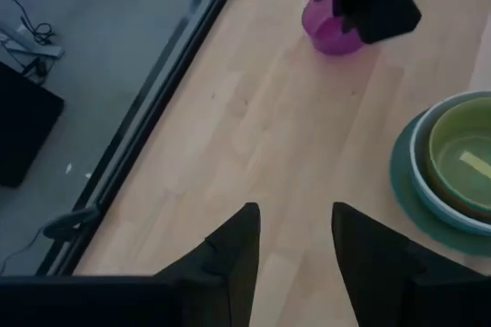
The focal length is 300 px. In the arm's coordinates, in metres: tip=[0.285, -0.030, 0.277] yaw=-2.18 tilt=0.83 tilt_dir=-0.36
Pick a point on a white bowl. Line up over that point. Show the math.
White bowl: pixel (448, 213)
Where the gripper would land: (341, 279)
Error right in the image ~ 0.107 m
Error up in the image ~ 0.047 m
Image right, in the arm's axes = (cos(yaw), sin(yaw)) = (cos(-2.18), sin(-2.18)) = (-0.572, -0.820)
Image up, in the arm's axes = (-sin(yaw), cos(yaw)) = (0.820, -0.572)
Move = error right * image right + error up * image up = 0.107 * (-0.572, -0.820) + 0.047 * (0.820, -0.572) = (-0.023, -0.115) m
Target = tip + move = (0.285, -0.030) + (-0.023, -0.115) = (0.262, -0.145) m
Length of the move = sqrt((-0.023)**2 + (-0.115)**2) = 0.117 m
Lined up to begin with (within 0.02 m)? 0.117 >= 0.02, so no
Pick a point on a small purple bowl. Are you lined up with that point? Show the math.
Small purple bowl: pixel (334, 42)
Where the gripper would land: (341, 279)
Error right in the image ~ 0.025 m (measured in the arm's xy plane; from this camera angle, the point appears left of the landing spot)
Error up in the image ~ 0.358 m
Image right, in the arm's axes = (cos(yaw), sin(yaw)) = (cos(-2.18), sin(-2.18)) = (-0.572, -0.820)
Image up, in the arm's axes = (-sin(yaw), cos(yaw)) = (0.820, -0.572)
Move = error right * image right + error up * image up = 0.025 * (-0.572, -0.820) + 0.358 * (0.820, -0.572) = (0.279, -0.225) m
Target = tip + move = (0.285, -0.030) + (0.279, -0.225) = (0.564, -0.255) m
Length of the move = sqrt(0.279**2 + (-0.225)**2) = 0.358 m
Lined up (within 0.02 m)? 0.358 >= 0.02, so no
